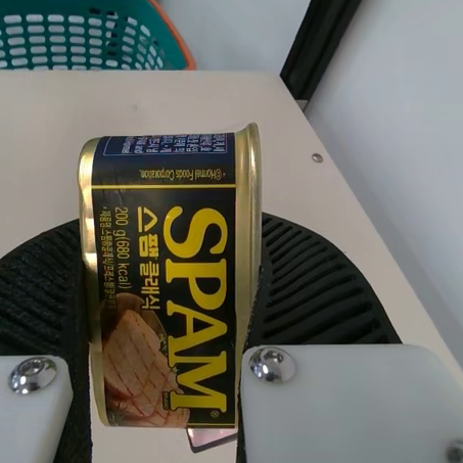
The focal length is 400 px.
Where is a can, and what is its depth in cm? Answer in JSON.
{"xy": [171, 202], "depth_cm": 9.5}
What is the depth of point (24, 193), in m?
0.366
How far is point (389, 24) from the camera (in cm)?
44.5
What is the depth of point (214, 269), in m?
0.097
